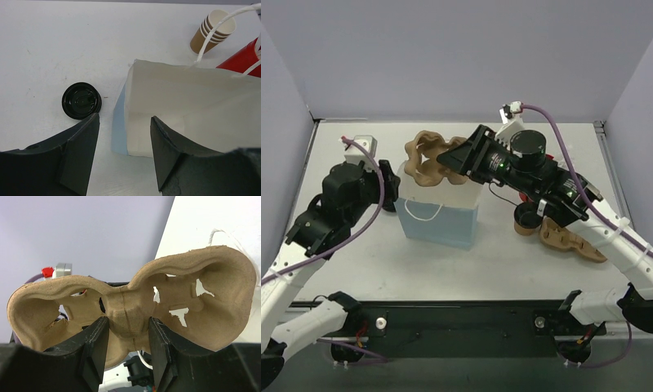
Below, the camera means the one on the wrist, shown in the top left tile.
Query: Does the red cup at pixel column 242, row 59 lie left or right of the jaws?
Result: Right.
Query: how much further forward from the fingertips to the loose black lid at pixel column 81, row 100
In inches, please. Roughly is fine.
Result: 6 in.
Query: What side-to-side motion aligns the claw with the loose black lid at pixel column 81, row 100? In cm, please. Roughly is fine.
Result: 11 cm to the left.
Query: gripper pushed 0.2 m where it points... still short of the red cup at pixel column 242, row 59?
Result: Yes.
